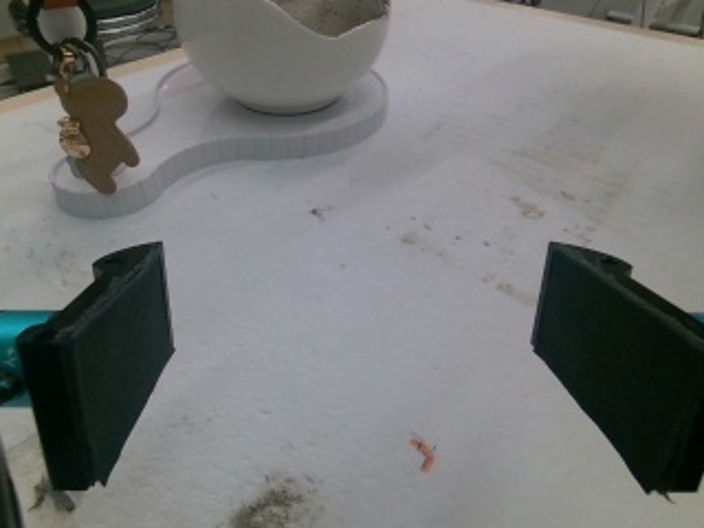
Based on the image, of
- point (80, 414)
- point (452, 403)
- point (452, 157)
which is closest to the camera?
point (80, 414)

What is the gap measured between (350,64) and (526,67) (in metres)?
0.256

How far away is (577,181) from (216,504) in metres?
0.268

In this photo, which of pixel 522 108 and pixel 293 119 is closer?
pixel 293 119

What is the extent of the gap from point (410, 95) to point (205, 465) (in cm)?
33.2

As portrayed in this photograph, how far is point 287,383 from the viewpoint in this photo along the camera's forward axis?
170 mm

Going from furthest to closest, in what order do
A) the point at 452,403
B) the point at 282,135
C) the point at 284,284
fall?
the point at 282,135 > the point at 284,284 > the point at 452,403

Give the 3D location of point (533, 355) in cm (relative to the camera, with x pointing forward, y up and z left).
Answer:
(19.2, -3.5, -7.0)

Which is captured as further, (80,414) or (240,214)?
(240,214)

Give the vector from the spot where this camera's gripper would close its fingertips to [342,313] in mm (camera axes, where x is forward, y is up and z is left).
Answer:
(87, -14, 5)

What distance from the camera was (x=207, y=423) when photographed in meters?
0.156

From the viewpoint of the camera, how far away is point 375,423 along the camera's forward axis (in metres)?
0.162

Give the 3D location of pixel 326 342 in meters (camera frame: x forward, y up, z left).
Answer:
(0.187, -0.031, 0.010)

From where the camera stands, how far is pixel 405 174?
0.293 metres

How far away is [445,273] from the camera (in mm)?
225

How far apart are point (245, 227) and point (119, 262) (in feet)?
0.498

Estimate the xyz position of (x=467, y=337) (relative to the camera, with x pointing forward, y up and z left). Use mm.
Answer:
(196, -30, -46)

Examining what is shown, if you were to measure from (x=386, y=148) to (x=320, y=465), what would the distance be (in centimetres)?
22.0

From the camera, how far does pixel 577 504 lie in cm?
14.8

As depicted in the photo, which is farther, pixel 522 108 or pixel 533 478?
pixel 522 108

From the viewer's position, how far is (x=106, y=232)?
22.8cm

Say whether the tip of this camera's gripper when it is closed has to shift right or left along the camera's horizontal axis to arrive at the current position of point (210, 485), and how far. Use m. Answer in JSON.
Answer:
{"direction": "left", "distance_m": 0.043}

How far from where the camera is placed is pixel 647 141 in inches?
13.73

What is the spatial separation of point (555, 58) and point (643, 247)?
0.309 metres

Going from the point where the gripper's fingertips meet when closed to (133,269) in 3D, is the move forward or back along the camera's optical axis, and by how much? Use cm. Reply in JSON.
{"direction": "back", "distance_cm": 2.7}

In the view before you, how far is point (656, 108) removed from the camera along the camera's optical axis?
0.397 m

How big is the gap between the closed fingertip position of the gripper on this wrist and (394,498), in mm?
72
